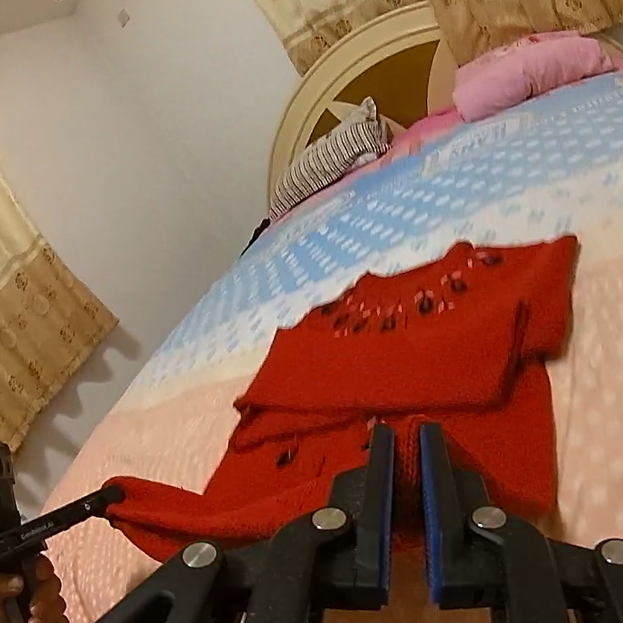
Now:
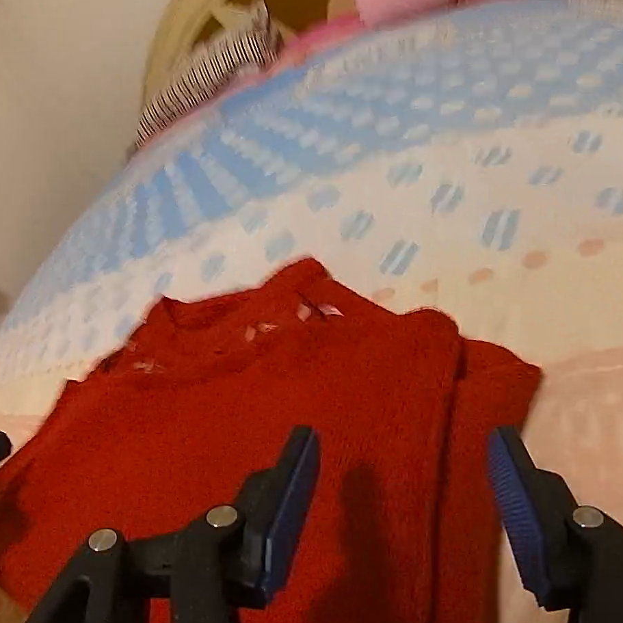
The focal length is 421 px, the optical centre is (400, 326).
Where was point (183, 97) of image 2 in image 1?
[310, 179]
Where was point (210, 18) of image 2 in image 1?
[325, 111]
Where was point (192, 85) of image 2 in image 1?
[317, 168]
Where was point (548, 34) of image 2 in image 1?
[596, 114]
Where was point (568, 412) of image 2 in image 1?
[594, 281]
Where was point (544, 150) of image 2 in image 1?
[586, 187]
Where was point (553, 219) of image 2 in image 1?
[588, 217]
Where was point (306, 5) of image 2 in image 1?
[408, 100]
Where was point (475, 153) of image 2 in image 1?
[549, 195]
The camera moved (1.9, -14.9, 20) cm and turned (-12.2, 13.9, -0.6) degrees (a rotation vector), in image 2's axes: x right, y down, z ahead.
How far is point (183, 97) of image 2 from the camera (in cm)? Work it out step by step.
Match in image 1: (310, 179)
Lens distortion: too large to triangulate
Estimated depth ≈ 116.3 cm
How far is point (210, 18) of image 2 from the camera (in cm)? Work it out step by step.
Match in image 1: (325, 111)
Lens distortion: too large to triangulate
Estimated depth ≈ 117.2 cm
